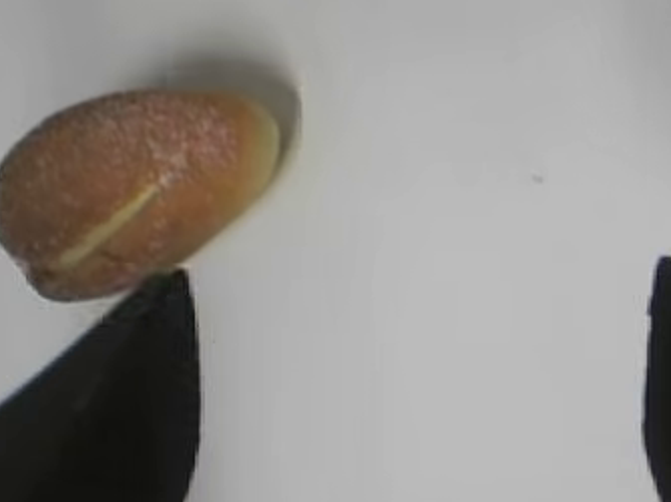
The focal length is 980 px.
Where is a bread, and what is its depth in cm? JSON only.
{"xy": [117, 187], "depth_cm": 30.4}
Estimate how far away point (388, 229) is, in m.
0.33
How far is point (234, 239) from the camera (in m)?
0.36
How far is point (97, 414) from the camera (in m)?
0.09
